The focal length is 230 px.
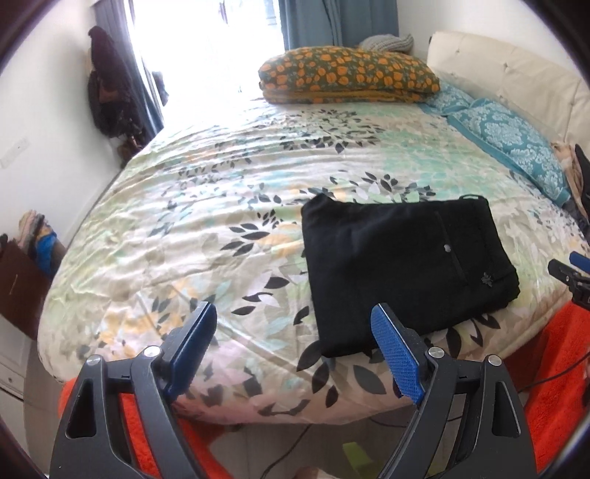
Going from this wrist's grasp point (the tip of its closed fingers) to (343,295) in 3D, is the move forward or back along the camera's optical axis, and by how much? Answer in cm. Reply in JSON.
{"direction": "forward", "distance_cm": 11.6}

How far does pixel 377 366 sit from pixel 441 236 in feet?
0.633

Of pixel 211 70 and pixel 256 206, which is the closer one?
pixel 256 206

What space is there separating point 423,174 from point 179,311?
0.597m

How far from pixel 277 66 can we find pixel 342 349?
3.589ft

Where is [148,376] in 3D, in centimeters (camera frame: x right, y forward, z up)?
(-4.8, 5.5, -4.4)

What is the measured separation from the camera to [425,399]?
0.048m

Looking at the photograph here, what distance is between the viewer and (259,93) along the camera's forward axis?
1262 mm

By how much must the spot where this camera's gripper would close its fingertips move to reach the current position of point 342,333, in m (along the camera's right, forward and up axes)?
(0.052, 0.086, -0.057)

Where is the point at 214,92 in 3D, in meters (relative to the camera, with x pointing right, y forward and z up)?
(-1.106, 2.584, 2.152)

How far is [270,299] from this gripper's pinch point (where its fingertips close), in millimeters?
171

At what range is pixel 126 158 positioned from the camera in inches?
79.54

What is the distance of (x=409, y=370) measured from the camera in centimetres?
6.7

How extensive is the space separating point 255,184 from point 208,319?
43.1 centimetres

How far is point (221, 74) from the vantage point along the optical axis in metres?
2.365

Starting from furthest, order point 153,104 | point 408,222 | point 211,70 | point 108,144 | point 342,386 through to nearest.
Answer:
point 211,70 → point 153,104 → point 108,144 → point 408,222 → point 342,386

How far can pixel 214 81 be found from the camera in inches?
96.30

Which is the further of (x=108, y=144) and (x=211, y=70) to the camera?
(x=211, y=70)

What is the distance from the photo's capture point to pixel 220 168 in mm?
572

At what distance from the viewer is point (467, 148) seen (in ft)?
1.927

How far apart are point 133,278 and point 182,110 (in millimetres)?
3363

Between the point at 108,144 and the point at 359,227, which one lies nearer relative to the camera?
the point at 359,227

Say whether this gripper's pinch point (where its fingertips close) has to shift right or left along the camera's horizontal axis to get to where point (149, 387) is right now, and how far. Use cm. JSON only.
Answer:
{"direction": "left", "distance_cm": 4.5}

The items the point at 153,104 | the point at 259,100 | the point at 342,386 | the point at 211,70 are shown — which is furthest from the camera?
the point at 211,70

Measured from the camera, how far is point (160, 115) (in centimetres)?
219.1

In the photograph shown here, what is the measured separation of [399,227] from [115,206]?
0.748m

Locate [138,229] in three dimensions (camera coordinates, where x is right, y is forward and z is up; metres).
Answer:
(-0.369, 0.456, 0.034)
